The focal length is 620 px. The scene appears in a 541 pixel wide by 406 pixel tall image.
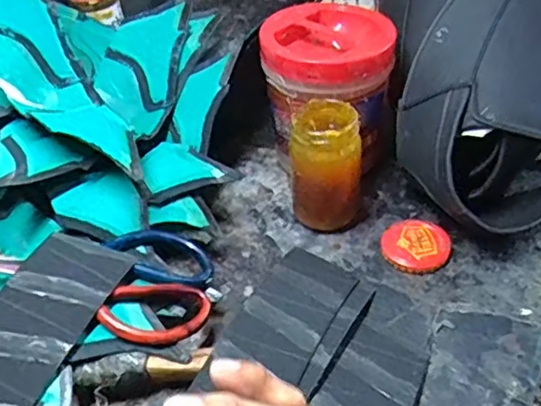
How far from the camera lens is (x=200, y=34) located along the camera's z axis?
2.048ft

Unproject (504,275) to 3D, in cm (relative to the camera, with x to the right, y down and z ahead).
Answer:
(19.7, 6.1, 50.8)

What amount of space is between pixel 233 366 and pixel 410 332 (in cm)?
25.4

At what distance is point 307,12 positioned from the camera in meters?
0.59

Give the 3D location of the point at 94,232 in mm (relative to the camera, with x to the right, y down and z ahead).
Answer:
(-142, 24, 501)

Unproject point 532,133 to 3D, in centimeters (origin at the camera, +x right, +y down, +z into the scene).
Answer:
(21.1, -5.6, 49.1)

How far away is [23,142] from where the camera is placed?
0.52 meters

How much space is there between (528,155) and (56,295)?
46.2cm

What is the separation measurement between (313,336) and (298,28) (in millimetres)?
290

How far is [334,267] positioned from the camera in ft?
1.72

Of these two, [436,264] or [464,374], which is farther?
[436,264]

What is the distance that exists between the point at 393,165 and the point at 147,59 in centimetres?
26.4

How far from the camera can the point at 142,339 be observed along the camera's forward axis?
0.44 m

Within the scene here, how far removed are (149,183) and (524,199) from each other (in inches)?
13.67

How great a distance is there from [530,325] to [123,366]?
30.7cm

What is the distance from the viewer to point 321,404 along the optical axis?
0.41m

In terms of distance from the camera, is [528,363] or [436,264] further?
[436,264]

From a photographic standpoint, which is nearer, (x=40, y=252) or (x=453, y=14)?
(x=40, y=252)

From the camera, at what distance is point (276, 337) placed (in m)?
0.44

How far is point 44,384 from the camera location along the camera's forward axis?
411 millimetres

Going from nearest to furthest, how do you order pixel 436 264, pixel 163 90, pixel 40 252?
pixel 40 252, pixel 436 264, pixel 163 90

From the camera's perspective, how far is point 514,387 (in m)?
0.43

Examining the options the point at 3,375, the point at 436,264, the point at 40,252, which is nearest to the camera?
the point at 3,375
